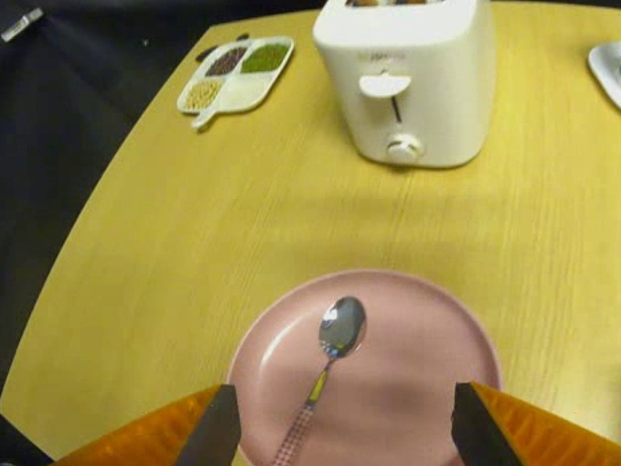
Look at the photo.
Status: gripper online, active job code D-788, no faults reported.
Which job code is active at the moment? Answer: D-788
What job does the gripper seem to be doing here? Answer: It seems to be picking up or placing a spoon on a plate.
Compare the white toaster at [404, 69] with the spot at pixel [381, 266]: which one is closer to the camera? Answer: Looks like the white toaster at [404, 69].
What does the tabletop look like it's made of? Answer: Light wood
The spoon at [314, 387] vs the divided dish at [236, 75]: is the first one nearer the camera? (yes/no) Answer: yes
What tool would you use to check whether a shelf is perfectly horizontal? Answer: A spirit level
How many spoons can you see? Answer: One
